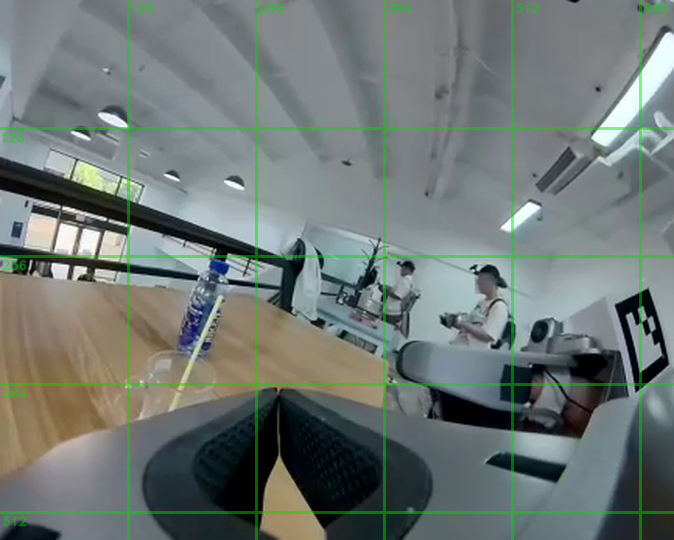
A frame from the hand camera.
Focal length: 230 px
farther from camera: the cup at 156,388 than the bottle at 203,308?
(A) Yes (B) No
B
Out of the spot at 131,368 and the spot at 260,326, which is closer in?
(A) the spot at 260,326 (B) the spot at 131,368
B
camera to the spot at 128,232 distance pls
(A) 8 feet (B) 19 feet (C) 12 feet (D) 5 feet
B
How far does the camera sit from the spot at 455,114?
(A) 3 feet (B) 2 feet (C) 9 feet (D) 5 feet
C
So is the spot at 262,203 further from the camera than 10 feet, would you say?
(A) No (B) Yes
B
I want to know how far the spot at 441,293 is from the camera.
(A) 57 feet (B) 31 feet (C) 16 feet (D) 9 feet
C
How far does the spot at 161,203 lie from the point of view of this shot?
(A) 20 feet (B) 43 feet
A
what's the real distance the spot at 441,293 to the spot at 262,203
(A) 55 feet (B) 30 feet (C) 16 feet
C
